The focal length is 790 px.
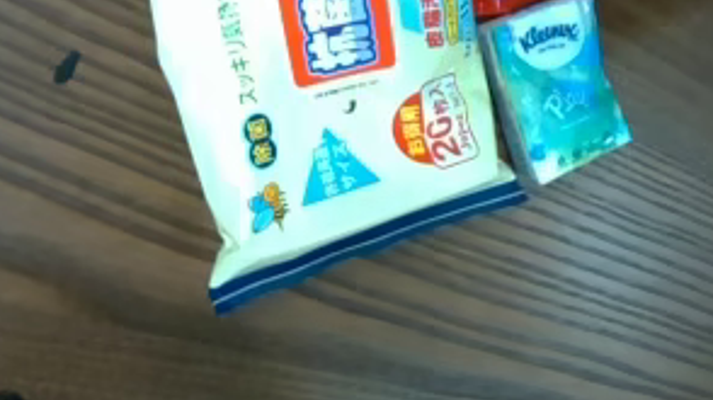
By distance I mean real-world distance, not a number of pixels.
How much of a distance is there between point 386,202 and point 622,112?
0.142 meters

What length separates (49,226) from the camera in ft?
0.977

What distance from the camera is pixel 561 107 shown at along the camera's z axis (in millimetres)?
329

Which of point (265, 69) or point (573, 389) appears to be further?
point (573, 389)

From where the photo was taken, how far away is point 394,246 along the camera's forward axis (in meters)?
0.346

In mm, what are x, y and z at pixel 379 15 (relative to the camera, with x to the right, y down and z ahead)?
(9, -70, 297)

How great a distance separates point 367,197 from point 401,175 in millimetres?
17

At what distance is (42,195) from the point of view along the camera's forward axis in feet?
0.969

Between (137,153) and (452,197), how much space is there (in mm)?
124

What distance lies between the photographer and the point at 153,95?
30.2 cm

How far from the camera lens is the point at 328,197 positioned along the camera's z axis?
0.997ft

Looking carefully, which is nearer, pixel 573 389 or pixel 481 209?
pixel 481 209

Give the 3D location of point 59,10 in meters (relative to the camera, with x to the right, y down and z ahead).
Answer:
(-0.104, -0.067, 0.287)

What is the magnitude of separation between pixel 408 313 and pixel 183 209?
11.0cm

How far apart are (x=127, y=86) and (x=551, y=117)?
17.0 cm

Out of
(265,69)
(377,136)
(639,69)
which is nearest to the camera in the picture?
(265,69)

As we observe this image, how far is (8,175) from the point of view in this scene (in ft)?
0.952

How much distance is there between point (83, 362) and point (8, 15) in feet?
0.424

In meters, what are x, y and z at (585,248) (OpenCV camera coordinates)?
(0.114, 0.024, 0.383)

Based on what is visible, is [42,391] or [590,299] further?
[590,299]

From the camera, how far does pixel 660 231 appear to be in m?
0.397

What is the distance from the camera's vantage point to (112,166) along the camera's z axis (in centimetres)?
30.2

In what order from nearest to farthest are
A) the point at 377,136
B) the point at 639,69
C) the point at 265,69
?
the point at 265,69, the point at 377,136, the point at 639,69
